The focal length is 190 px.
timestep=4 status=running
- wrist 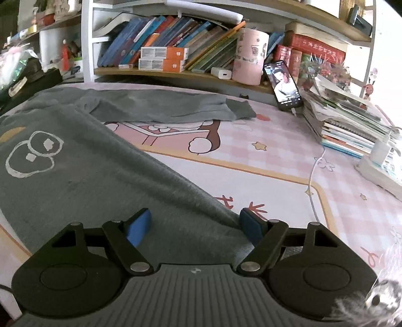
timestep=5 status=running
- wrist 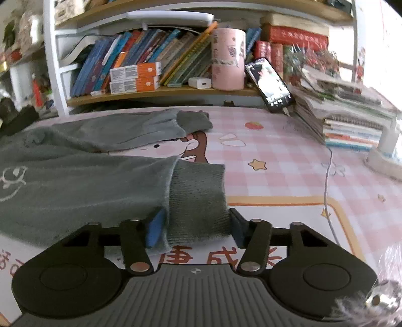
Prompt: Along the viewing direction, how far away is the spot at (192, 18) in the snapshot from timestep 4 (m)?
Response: 0.449 meters.

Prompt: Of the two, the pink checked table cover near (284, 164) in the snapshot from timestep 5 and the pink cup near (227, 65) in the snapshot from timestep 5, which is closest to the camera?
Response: The pink checked table cover.

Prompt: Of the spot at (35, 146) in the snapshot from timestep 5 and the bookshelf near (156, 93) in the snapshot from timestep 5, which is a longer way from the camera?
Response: The bookshelf near (156, 93) in the snapshot from timestep 5.

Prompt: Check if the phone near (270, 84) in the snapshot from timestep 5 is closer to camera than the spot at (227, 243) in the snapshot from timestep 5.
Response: No.

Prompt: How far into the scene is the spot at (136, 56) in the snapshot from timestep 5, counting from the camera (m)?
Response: 0.475 meters.

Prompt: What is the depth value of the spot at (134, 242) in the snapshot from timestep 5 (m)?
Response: 0.071 meters.

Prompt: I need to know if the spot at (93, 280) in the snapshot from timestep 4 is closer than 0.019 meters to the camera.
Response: No.

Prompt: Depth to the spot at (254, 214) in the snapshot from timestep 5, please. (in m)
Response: 0.171 meters.

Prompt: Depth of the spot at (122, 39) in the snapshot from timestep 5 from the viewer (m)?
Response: 0.444 meters.

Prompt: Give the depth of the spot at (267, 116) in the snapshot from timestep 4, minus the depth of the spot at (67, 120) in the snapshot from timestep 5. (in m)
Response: -0.064 meters.

